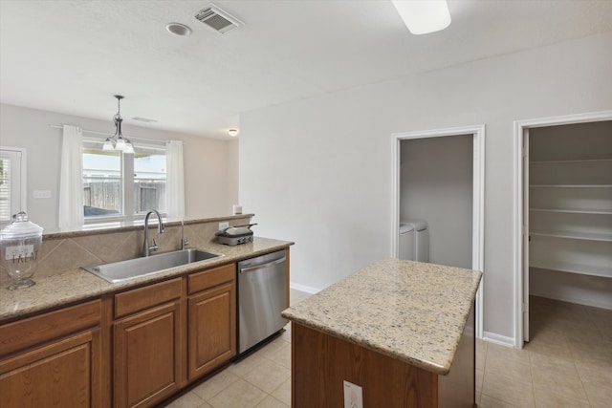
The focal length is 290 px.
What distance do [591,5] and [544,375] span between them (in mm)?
2618

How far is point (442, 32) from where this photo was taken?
2.27 m

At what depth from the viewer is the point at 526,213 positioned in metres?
2.66

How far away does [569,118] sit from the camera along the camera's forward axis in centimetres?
238

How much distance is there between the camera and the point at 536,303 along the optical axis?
3.58 meters

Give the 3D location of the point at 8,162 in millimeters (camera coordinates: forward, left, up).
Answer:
(4215, 4263, 588)

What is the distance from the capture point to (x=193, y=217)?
2885 millimetres

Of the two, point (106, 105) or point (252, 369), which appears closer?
point (252, 369)

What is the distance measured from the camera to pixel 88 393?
1.52 m

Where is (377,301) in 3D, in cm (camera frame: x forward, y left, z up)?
(143, -35, -47)

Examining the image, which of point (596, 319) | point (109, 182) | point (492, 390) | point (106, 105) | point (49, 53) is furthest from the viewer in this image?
point (109, 182)

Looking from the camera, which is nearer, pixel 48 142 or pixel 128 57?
pixel 128 57

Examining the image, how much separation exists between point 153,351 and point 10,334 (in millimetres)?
717

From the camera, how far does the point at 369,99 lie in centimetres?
338

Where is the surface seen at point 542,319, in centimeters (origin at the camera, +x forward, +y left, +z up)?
(313, -252, -123)

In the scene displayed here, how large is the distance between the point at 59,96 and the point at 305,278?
157 inches

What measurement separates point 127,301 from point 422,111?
3.01m

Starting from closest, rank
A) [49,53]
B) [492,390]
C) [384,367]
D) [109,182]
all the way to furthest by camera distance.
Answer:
[384,367] → [492,390] → [49,53] → [109,182]

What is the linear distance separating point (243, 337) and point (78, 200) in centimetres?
413

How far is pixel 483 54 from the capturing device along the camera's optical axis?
8.62 feet

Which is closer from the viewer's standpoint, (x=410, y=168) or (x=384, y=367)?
(x=384, y=367)

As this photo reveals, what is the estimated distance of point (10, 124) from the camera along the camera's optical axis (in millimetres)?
4211

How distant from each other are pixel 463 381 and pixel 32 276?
95.3 inches
